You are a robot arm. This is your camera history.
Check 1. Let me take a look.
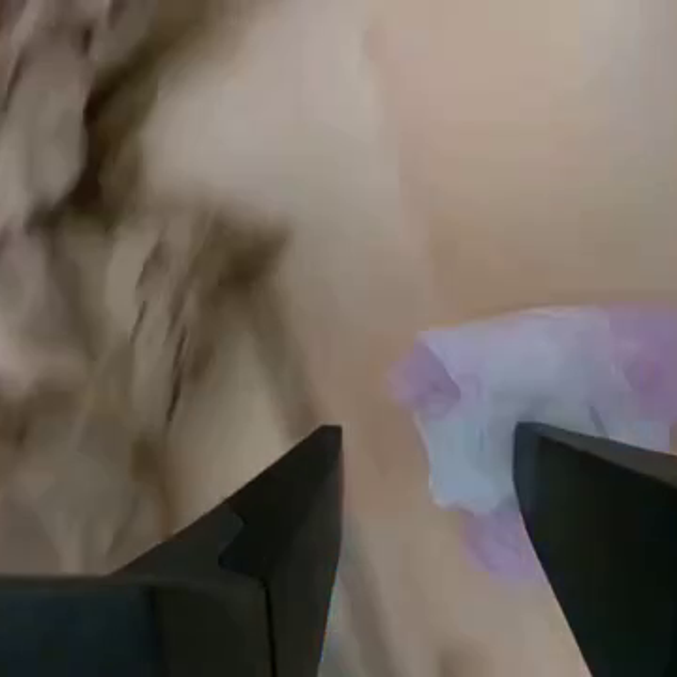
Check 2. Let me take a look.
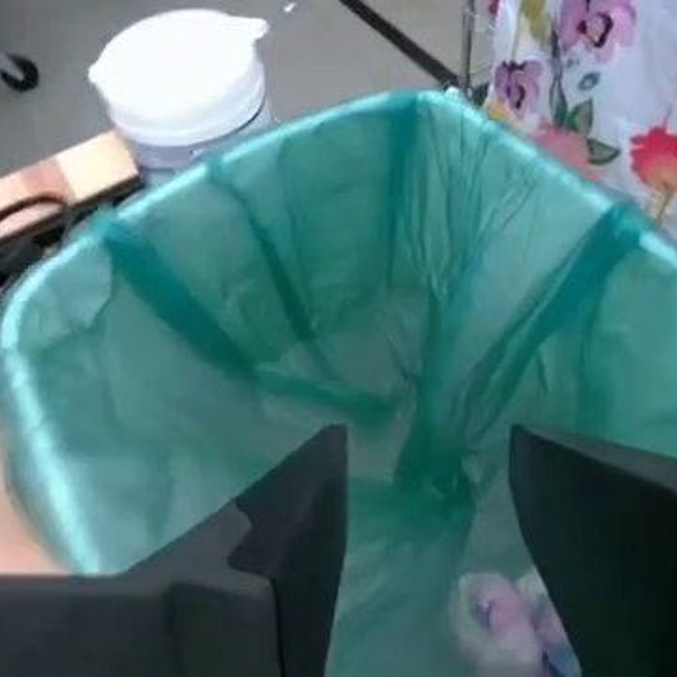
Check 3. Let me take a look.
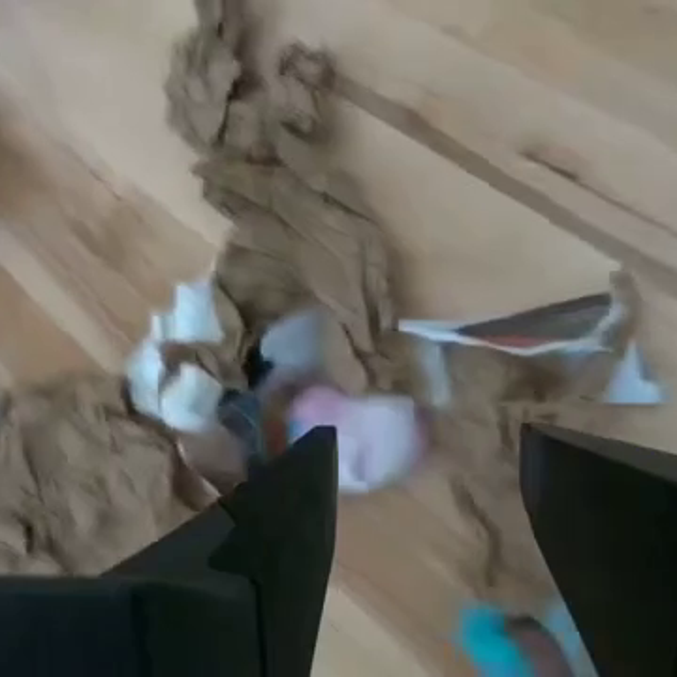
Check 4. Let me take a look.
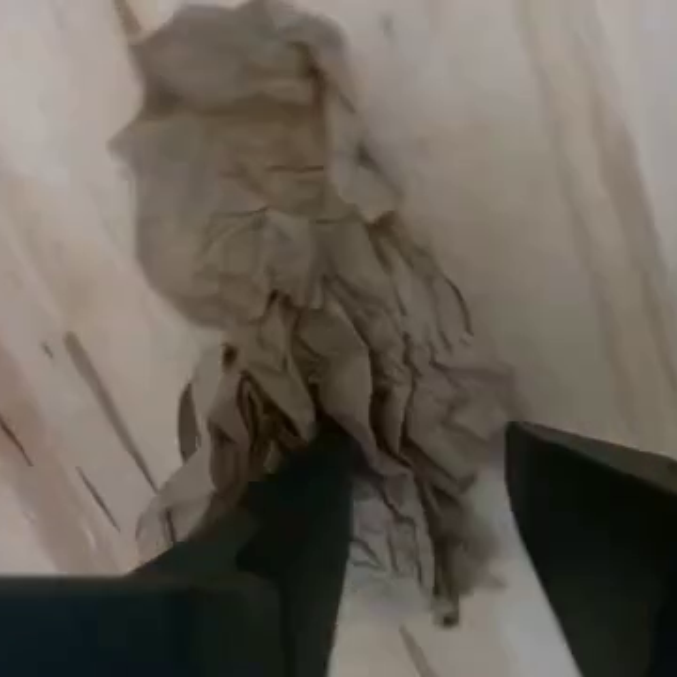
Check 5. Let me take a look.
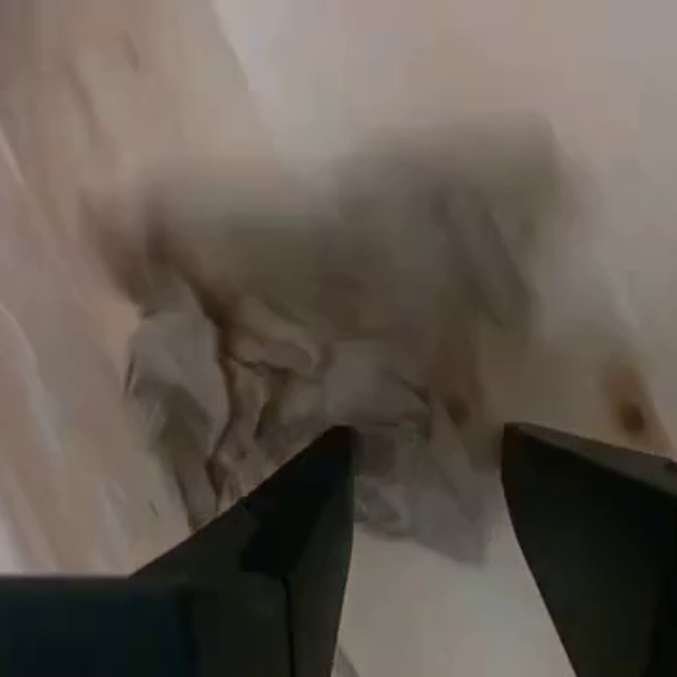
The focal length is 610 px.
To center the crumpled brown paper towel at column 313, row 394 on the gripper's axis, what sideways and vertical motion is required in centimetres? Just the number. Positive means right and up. [-2, +1]
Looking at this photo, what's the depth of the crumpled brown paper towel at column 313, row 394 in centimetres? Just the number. 11
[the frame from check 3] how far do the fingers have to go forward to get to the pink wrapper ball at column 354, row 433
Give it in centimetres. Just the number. 11
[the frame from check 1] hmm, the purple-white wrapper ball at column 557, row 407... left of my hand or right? right
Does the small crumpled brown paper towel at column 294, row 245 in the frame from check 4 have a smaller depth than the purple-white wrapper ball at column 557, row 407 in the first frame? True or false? true
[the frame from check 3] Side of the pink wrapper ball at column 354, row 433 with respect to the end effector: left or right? left
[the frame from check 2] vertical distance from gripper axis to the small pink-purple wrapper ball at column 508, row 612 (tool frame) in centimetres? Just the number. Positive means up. -15
